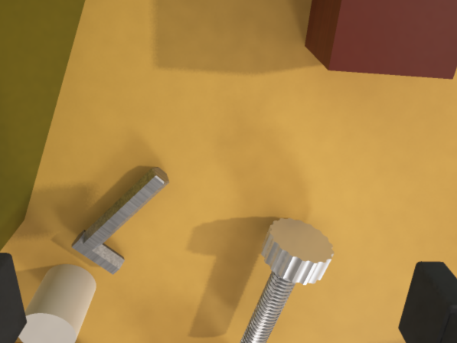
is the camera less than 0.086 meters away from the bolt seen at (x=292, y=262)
No.
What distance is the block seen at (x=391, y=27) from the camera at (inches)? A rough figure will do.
Around 4 inches.
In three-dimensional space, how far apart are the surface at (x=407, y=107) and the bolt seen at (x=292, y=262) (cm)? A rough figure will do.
Around 8 centimeters.
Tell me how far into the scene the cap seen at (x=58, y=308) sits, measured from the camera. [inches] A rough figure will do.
Around 7 inches.
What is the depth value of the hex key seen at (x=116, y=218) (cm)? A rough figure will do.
Around 17 centimeters.
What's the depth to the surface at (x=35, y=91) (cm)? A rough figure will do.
Around 12 centimeters.
